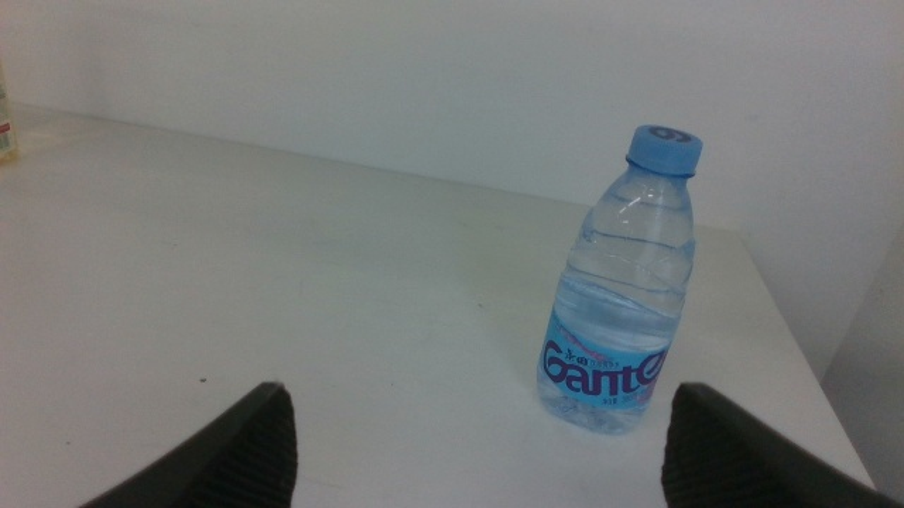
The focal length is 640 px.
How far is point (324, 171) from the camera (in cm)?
62.7
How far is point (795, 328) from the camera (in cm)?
68.5
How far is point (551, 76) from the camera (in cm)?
59.5
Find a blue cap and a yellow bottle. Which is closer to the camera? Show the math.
Blue cap: at (667, 148), depth: about 28.9 cm
Yellow bottle: at (7, 134), depth: about 54.3 cm
Comparison: 28.9 < 54.3
Answer: blue cap
